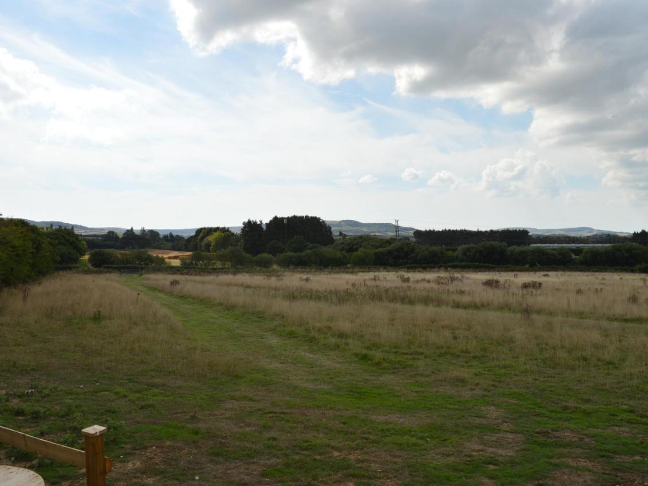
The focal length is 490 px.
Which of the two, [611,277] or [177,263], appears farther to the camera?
[177,263]

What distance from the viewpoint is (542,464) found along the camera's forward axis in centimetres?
608

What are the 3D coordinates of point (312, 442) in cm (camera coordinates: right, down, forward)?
(-16, 272, 669)

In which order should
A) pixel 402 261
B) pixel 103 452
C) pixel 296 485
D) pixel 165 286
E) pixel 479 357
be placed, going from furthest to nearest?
1. pixel 402 261
2. pixel 165 286
3. pixel 479 357
4. pixel 296 485
5. pixel 103 452

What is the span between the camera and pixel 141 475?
218 inches

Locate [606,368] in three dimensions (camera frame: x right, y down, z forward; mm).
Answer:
(6449, 2863, 11268)

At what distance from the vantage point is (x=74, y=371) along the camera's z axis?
1057cm

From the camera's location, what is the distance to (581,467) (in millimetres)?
5969

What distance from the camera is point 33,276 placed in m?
35.5

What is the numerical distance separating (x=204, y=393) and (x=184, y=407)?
95 cm

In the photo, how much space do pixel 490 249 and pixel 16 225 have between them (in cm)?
5280

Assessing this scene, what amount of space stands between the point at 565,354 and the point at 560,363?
654 mm

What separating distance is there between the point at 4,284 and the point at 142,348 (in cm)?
2099

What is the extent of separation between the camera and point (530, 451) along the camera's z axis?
6525 millimetres

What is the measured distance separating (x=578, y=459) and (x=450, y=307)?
51.2 ft

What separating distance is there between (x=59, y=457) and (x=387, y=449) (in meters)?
4.14

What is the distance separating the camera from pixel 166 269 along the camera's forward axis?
67297 mm

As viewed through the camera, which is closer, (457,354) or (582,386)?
(582,386)

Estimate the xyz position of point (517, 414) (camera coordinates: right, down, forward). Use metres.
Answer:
(3.23, 2.87, 8.22)

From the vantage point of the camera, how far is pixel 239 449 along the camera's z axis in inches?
254

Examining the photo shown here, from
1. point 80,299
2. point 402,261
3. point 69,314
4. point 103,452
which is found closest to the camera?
point 103,452

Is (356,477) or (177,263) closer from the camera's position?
(356,477)

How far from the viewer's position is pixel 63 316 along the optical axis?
18.1m
